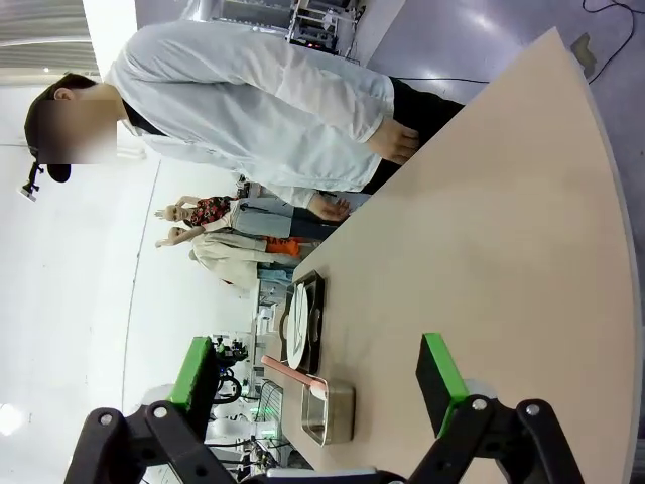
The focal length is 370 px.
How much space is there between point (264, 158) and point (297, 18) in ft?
16.012

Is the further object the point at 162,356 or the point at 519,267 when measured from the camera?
the point at 162,356

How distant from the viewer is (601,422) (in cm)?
18.8

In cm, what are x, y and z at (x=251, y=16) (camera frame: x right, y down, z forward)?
(-108.1, -341.0, 459.9)

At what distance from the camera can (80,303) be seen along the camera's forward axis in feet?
14.289

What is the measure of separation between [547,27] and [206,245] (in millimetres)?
2803

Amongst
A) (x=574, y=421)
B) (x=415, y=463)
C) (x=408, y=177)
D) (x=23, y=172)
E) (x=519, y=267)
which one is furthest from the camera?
(x=23, y=172)

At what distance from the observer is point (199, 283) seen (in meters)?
4.947

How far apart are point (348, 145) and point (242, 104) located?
0.252 meters

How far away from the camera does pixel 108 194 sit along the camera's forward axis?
15.842 feet

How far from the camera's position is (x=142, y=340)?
15.001ft

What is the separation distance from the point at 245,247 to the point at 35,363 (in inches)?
150.45

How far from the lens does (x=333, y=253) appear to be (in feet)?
2.934

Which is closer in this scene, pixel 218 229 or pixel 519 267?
pixel 519 267

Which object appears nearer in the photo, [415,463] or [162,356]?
[415,463]

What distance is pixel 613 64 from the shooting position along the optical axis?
89.5cm

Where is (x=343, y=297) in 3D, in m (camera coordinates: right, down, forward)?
(0.040, 0.108, 0.782)

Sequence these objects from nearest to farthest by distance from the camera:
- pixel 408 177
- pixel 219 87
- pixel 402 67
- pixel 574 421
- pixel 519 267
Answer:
pixel 574 421, pixel 519 267, pixel 408 177, pixel 219 87, pixel 402 67

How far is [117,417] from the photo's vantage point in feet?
0.271

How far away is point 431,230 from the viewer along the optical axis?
1.570 ft

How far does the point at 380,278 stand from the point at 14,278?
5.677 metres

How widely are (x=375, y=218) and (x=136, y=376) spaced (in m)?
4.971

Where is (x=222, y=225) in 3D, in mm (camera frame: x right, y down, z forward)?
(-802, -174, 2796)
